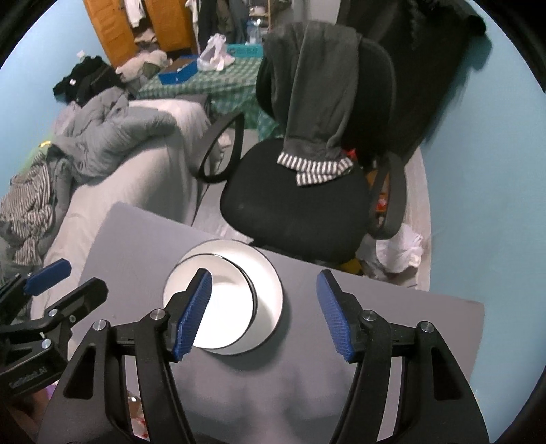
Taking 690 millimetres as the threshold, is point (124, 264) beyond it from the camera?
Nope
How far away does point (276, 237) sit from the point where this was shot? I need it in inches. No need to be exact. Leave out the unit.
24
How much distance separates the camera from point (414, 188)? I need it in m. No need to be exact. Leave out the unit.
0.81
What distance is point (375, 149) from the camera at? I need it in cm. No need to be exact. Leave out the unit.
94
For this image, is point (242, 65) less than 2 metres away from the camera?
Yep
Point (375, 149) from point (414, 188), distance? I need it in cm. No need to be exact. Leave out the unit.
29
